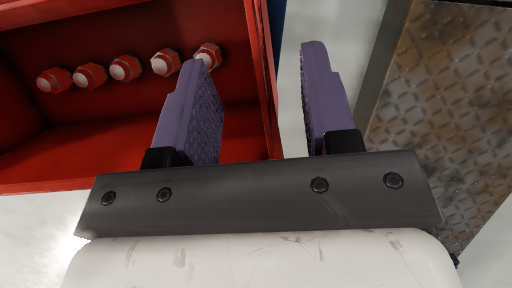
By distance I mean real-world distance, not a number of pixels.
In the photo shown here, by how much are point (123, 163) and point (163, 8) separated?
0.14 meters

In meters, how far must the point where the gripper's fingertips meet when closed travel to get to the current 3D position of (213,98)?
0.02

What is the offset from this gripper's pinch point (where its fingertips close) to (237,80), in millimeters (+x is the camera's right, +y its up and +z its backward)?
(-19, 29, -112)

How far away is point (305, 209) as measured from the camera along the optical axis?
6.0 cm

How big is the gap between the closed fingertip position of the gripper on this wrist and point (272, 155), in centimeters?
4.6

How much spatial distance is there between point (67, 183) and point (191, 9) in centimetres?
16.8

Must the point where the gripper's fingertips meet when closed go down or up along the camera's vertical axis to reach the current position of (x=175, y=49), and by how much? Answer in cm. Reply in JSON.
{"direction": "up", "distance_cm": 5.6}

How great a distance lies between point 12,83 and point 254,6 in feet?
0.93

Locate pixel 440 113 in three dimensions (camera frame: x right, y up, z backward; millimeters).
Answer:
(481, 80, -637)

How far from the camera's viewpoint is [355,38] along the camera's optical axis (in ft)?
2.39

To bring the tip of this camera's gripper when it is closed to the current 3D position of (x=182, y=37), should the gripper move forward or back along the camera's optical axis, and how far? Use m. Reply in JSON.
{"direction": "forward", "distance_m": 0.096}

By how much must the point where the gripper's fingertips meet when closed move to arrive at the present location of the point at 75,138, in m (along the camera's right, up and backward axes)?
(-0.179, -0.027, -0.114)

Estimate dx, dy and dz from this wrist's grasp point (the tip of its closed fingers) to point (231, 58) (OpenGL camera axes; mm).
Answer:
(-24, 47, -102)

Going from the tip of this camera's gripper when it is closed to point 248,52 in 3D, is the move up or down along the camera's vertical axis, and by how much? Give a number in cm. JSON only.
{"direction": "up", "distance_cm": 5.1}

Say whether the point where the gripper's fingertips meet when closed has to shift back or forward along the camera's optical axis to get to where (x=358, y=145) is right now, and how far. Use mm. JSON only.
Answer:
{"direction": "back", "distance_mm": 54}

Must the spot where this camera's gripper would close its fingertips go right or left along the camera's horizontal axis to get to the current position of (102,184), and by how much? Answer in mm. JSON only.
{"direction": "left", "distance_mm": 48}

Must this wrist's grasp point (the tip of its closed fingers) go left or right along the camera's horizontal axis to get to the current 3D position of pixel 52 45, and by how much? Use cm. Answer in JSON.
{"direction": "left", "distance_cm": 19.8}

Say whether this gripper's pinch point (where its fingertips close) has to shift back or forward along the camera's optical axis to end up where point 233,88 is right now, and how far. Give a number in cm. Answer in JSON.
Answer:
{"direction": "forward", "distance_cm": 11.6}

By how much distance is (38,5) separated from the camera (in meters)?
0.12

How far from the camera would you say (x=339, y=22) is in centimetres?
71.0
